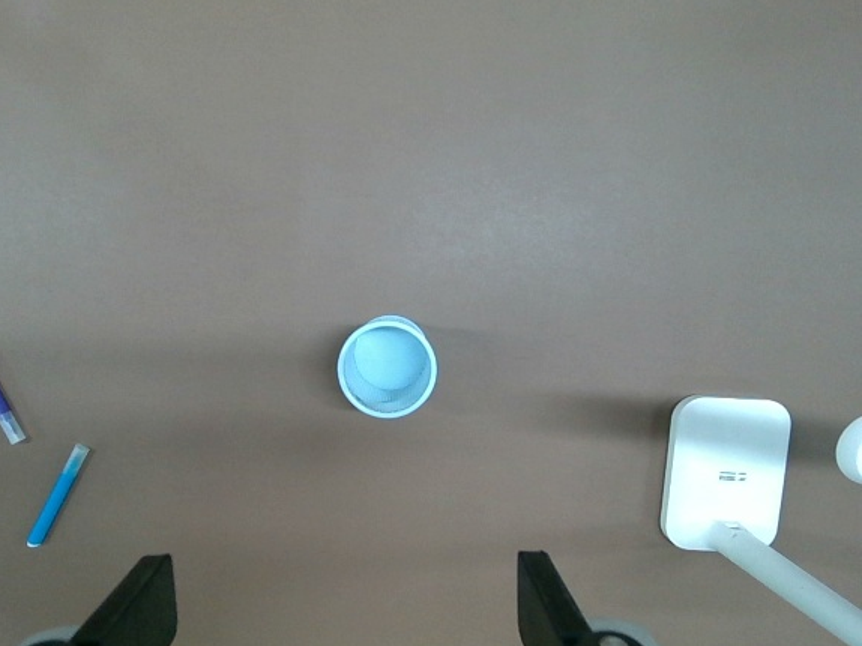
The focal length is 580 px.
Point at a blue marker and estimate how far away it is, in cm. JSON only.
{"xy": [59, 495], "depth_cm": 64.2}
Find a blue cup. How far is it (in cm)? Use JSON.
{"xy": [346, 367], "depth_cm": 55.9}
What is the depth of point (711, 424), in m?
0.604
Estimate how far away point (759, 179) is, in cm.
58.3
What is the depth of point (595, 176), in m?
0.588
